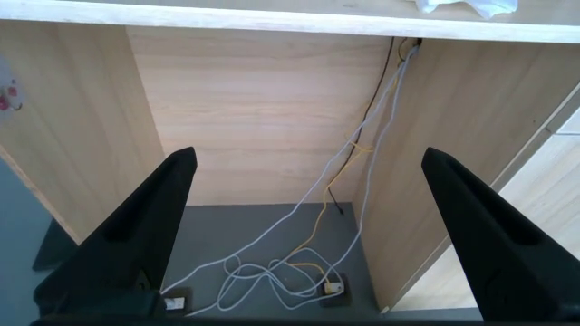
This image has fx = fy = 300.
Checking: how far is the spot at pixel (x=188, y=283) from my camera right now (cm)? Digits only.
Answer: 106.3
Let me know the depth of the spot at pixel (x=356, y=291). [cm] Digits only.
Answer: 108.8
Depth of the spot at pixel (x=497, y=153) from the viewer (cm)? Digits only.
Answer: 54.5
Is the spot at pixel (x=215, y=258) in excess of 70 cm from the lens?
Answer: yes
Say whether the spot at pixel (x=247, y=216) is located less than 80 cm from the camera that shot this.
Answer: no
